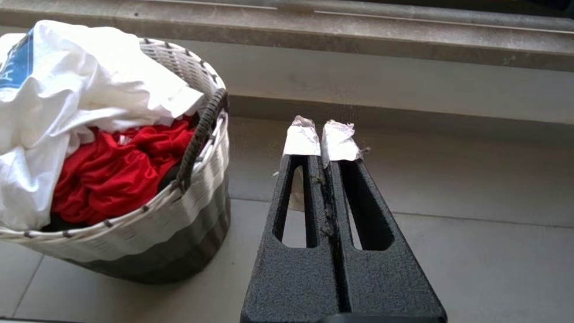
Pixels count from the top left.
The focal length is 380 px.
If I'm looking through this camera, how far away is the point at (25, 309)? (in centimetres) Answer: 70.1 cm.
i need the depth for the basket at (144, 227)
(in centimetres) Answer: It's roughly 46.6 cm from the lens.
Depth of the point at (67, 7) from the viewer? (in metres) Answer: Roughly 0.781 m from the viewpoint.
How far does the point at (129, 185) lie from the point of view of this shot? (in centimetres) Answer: 44.3 cm or so.
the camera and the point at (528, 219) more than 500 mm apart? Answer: yes
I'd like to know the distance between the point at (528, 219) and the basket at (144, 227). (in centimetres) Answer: About 77.9 cm, straight-line.
